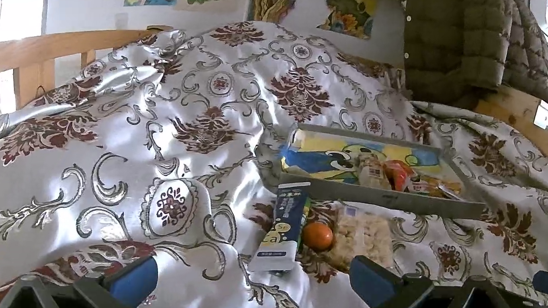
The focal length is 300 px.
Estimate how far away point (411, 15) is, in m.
0.809
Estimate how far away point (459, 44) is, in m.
0.680
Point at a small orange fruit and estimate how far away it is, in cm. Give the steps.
Location: (316, 235)
Endpoints: (318, 221), (318, 252)
Apparent size = 252 - 221 = 31 px
Real size ≈ 3.5 cm
Distance = focal length * real size / apparent size = 300 * 3.5 / 31 = 33.9 cm
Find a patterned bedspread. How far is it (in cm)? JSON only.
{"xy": [179, 134], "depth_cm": 52.4}
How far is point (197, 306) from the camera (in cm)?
21.6
